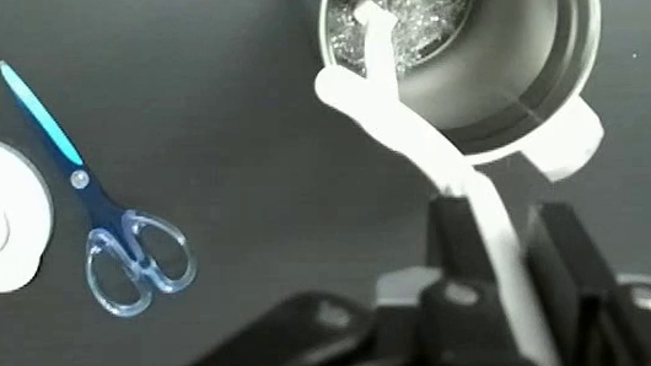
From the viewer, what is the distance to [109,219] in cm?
51.8

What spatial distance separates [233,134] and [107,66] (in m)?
0.078

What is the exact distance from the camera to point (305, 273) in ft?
1.750

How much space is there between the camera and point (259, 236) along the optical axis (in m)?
0.526

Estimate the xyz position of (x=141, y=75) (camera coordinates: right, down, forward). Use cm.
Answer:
(-10.1, -5.9, 49.7)

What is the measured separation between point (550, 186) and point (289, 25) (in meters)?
0.178

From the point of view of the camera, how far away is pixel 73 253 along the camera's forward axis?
525 millimetres

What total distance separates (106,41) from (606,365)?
40.9cm

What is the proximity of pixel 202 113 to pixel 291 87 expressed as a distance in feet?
0.171

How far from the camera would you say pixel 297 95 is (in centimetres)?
50.3

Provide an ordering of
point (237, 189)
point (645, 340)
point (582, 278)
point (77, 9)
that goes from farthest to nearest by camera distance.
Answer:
point (237, 189) → point (77, 9) → point (582, 278) → point (645, 340)

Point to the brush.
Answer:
(405, 127)

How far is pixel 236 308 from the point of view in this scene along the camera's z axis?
1.767ft

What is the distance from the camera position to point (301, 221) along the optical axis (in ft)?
1.719

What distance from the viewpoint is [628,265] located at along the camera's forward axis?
21.21 inches

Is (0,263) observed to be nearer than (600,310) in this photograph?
No

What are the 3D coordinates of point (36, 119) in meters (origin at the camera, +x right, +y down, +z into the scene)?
(-0.160, -0.035, 0.500)

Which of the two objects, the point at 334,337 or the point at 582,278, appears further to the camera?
the point at 582,278
